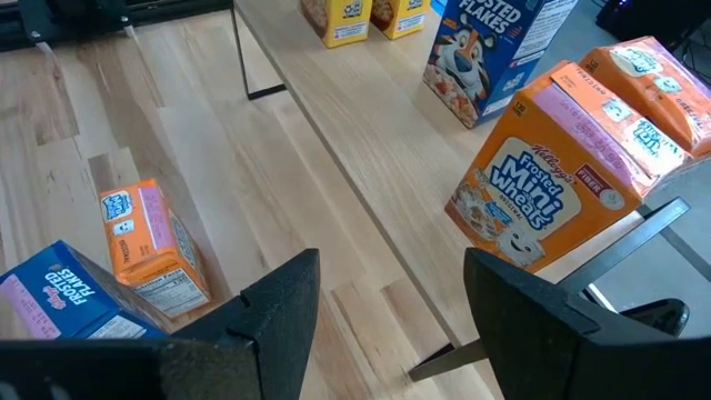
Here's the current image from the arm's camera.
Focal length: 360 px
Relative to the blue cereal box located at [497, 32], how far left/right, up/down and forward/back is the yellow cereal box located at [337, 17], using the camera's directions?
[A] right: 0.116 m, up: 0.045 m, forward: 0.067 m
[B] right: 0.116 m, down: 0.045 m, forward: 0.067 m
[C] left: 0.116 m, up: 0.045 m, forward: 0.067 m
[D] left: 0.116 m, down: 0.045 m, forward: 0.067 m
-> C
To line up with the orange cereal box located at [633, 66], should the gripper head left or head right?
[A] right
[B] left
-> A
Does pushing the gripper 0.07 m ahead make its fingertips overshoot the orange cereal box located at [633, 66]?
[A] No
[B] Yes
-> A
